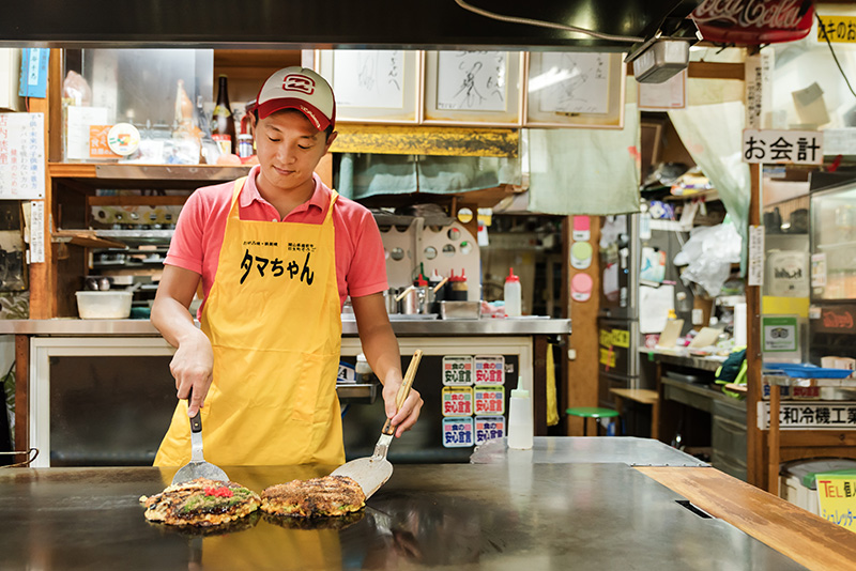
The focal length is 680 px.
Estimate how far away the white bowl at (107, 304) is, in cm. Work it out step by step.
Endpoints: (77, 303), (131, 303)
Physical size ≈ 27.3 cm
Size in the image = 131 - 77 = 54 px
Depth = focal length * physical size / size in the image = 680 * 27.3 / 54 = 343.8 cm
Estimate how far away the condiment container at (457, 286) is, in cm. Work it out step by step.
Endpoints: (463, 267), (463, 301)
Physical size ≈ 19.2 cm
Size in the image = 301 - 267 = 34 px
Depth = focal length * physical size / size in the image = 680 * 19.2 / 34 = 384.0 cm
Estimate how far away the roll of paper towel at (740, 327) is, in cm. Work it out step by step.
Endpoints: (740, 302), (740, 346)
Physical size ≈ 35.9 cm
Size in the image = 346 - 302 = 44 px
Depth = focal length * physical size / size in the image = 680 * 35.9 / 44 = 554.8 cm
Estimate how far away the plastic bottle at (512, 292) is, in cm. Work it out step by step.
Endpoints: (512, 267), (513, 316)
Physical size ≈ 29.5 cm
Size in the image = sqrt((513 - 512)^2 + (316 - 267)^2) = 49 px
Depth = focal length * physical size / size in the image = 680 * 29.5 / 49 = 409.4 cm
